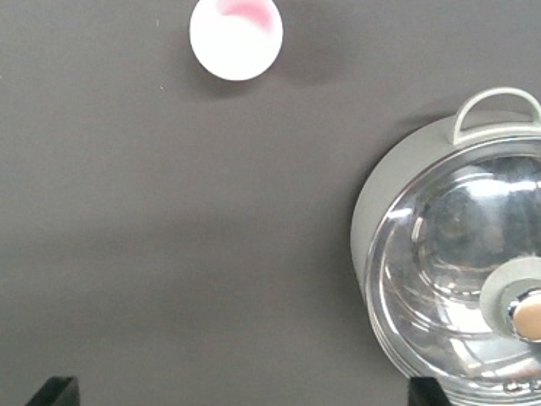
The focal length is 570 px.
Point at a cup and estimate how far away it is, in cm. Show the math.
Pixel: (234, 28)
Endpoints: (189, 32), (282, 32)
Apparent size = 282 - 189 = 93 px
Real size ≈ 7.8 cm
Depth = focal length · real size / apparent size = 570 · 7.8 / 93 = 47.8 cm
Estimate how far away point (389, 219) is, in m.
0.453
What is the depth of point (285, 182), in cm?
57.6
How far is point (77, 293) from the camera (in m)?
0.623
